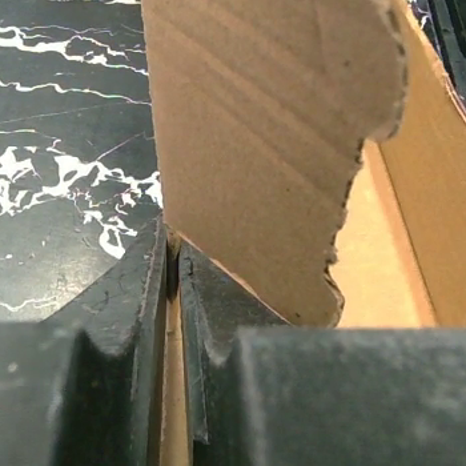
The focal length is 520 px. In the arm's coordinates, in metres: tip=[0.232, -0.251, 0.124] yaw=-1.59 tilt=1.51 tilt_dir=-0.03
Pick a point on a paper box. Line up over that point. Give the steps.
Paper box: pixel (290, 53)
Where the gripper would land: (172, 237)
Offset right in the image ≈ 0.010 m
Offset up in the image ≈ -0.008 m (as if seen from straight overhead; perspective puts the point's pixel above the landing spot)
Image right, in the arm's axes = (cos(yaw), sin(yaw)) = (cos(-1.59), sin(-1.59)) = (-0.019, -1.000)
Image up, in the arm's axes = (-sin(yaw), cos(yaw)) = (1.000, -0.019)
Move = offset right × image right + offset up × image up = 0.010 × (-0.019, -1.000) + (-0.008) × (1.000, -0.019) = (-0.008, -0.010) m
Target = tip + move = (0.232, -0.251) + (-0.008, -0.010) = (0.224, -0.261) m
Length of the move = √((-0.008)² + (-0.010)²) = 0.013 m
Already lined up (within 0.02 m)? 0.013 < 0.02, so yes
